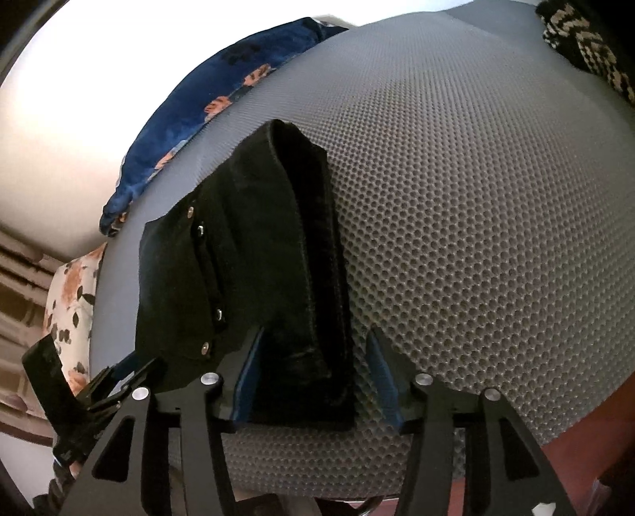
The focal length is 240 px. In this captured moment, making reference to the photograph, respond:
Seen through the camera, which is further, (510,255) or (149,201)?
(149,201)

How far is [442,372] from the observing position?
10.5 cm

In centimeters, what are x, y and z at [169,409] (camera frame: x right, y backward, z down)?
(-4.8, -6.1, 4.6)

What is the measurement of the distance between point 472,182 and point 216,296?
192 millimetres

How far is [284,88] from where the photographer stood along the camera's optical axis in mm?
301

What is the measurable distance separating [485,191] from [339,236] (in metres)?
0.103

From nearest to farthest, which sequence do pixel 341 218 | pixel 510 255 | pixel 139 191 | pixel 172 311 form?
pixel 510 255
pixel 341 218
pixel 172 311
pixel 139 191

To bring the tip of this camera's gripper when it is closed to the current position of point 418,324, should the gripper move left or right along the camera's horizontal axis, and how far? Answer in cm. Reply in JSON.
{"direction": "right", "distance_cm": 5.3}

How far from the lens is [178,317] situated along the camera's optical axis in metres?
0.188

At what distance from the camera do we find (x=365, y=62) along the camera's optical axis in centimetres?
23.4

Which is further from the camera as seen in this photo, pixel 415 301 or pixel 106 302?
pixel 106 302

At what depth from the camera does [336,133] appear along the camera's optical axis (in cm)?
20.4

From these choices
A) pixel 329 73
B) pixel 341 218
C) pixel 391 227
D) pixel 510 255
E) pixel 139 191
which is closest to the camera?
pixel 510 255

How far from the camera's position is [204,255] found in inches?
6.83

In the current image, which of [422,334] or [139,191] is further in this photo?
[139,191]

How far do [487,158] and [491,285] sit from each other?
0.091 meters

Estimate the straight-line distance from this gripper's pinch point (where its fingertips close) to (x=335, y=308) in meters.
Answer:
0.019

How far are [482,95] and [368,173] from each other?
14.4cm

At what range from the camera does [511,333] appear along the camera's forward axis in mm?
92

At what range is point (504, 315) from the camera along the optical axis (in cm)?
9.7

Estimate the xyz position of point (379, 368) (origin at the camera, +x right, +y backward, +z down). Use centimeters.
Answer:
(2.6, -9.2, 4.0)

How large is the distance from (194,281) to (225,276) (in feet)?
0.121

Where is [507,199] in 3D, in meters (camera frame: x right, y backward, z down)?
(0.118, -0.112, -0.044)

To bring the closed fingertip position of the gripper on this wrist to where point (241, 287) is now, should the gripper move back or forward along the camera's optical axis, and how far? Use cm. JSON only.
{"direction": "forward", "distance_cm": 2.4}

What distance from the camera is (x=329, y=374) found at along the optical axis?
0.373ft

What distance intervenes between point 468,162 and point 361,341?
14.0cm

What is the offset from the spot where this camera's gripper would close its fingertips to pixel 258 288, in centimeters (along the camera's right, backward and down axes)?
(-3.5, -1.5, -2.5)
